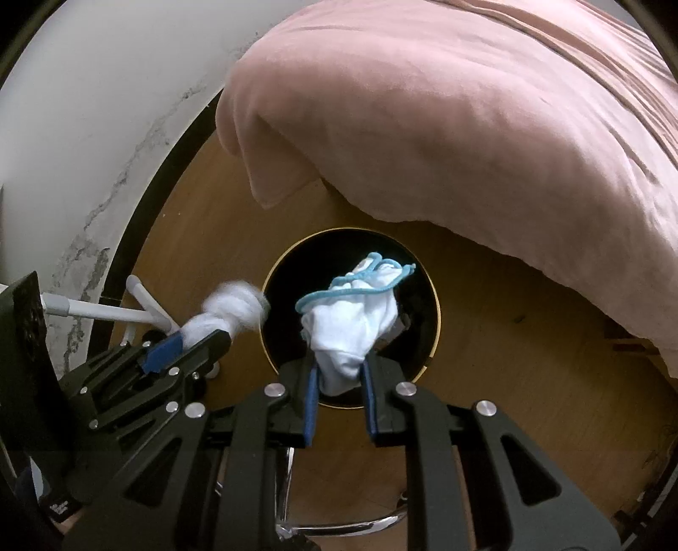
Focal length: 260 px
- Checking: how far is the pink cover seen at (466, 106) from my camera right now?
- Around 6.3 inches.
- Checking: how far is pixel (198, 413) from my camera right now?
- Around 2.5 inches.
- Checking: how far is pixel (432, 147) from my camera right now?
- Around 7.7 inches.
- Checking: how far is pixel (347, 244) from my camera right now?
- Around 15.5 inches.
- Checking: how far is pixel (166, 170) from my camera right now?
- Around 29.2 inches.
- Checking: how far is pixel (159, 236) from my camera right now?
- Around 30.1 inches.
